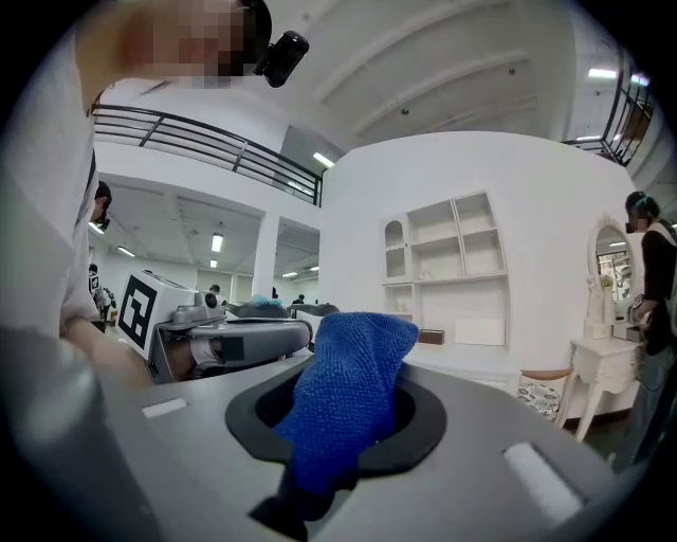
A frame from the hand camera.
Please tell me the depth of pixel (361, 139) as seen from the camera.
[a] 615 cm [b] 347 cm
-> b
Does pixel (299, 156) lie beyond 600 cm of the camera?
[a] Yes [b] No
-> b
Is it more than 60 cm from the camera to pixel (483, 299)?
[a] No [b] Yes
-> b
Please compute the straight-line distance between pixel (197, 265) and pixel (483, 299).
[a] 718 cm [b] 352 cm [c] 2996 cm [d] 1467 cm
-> a
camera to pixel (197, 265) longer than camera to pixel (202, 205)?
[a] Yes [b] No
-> a
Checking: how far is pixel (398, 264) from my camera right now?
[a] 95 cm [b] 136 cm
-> b
